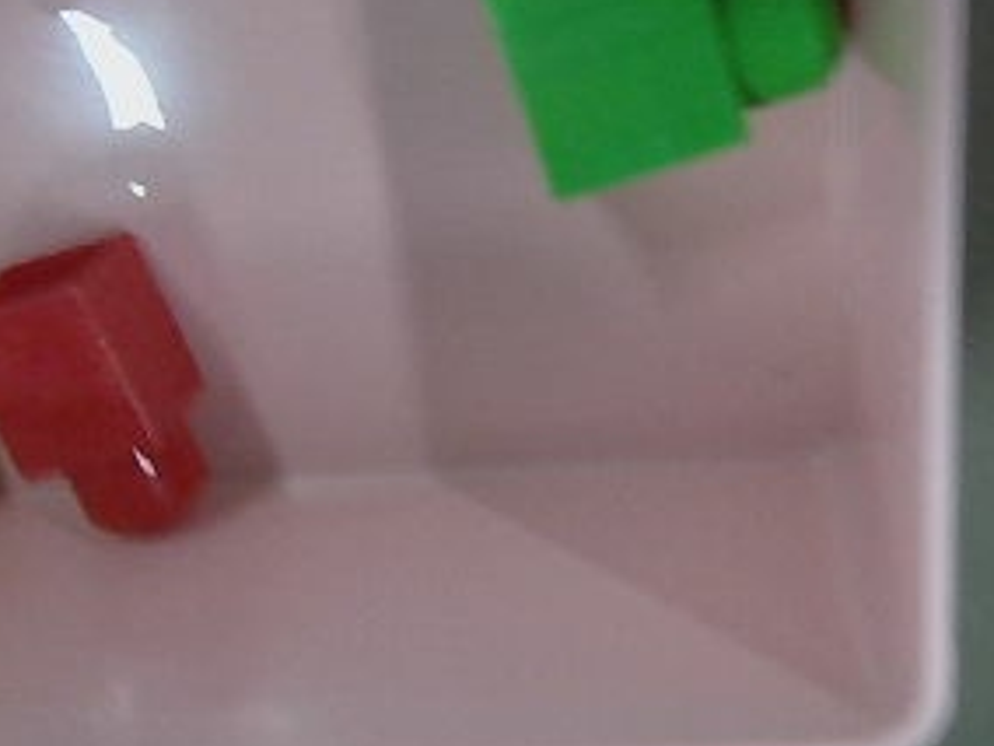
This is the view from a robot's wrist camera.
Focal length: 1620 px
In a right-to-left scan of the image, is the red block near (71, 355) met before or after the midpoint? after
To crop the red block near (71, 355) out of the photo while keeping the green block near (642, 57), which edge should you trim from: bottom or top? bottom
Panning which way, left or right, would be a mistake if you want the red block near (71, 355) centred in the shot? right
